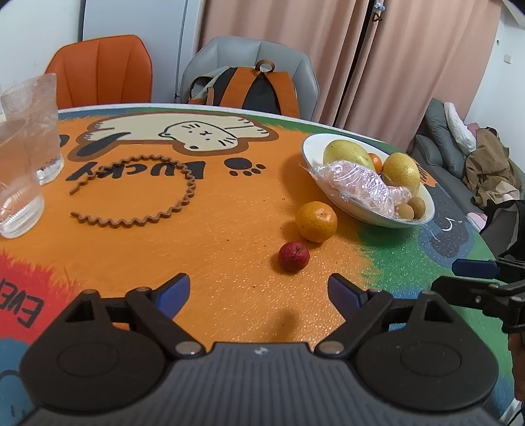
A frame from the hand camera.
[request] Check which of the orange located at 316,219 and the white bowl is farther from the camera. Format: JSON
[reply] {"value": "white bowl"}
[request] width of the small red fruit (m)? Format: JSON
[reply] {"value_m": 0.026}
[request] How far does the white bowl located at 314,145 sit from the backpack located at 245,87 (m)? Format: JSON
[reply] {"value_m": 0.476}
[request] Depth-wise, the backpack located at 245,87 or the small red fruit: which comes first? Format: JSON
[reply] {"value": "small red fruit"}
